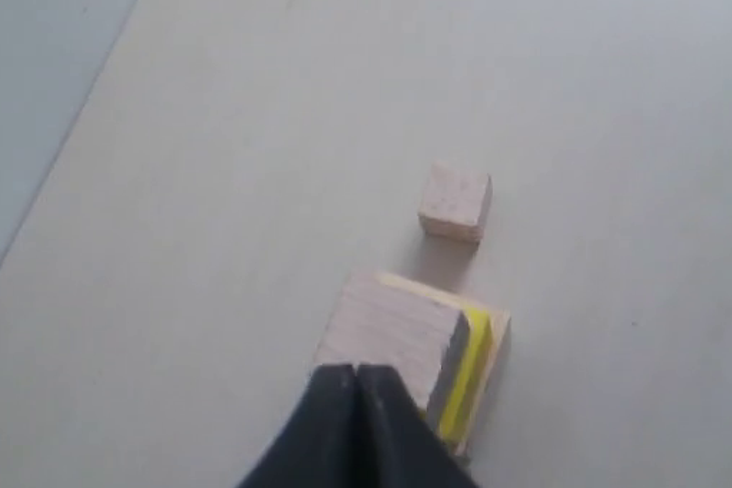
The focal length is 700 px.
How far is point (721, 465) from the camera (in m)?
0.406
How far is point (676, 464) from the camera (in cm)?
41.1
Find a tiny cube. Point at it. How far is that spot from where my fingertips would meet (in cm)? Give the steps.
Where the fingertips would meet: at (363, 417), depth ≈ 12.0 cm
Tiny cube: at (457, 196), depth ≈ 44.9 cm
Forward = object depth − fingertip depth = 44.9 − 12.0 = 32.9 cm
Right of the fingertips ≈ 6.5 cm
Down from the fingertips ≈ -5.3 cm
Straight-line distance = √(forward² + right² + down²) = √(32.9² + 6.5² + (-5.3)²) = 34.0 cm
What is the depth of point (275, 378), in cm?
47.8
